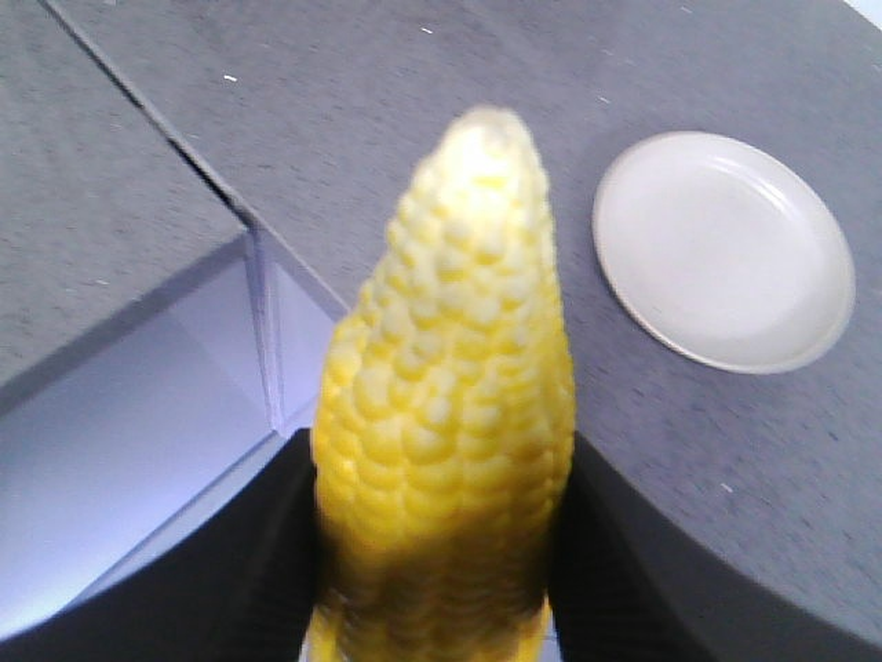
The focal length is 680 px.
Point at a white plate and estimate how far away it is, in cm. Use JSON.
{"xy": [724, 254], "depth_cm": 52.8}
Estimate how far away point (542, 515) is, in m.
0.099
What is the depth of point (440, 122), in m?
0.544
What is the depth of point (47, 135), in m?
0.485
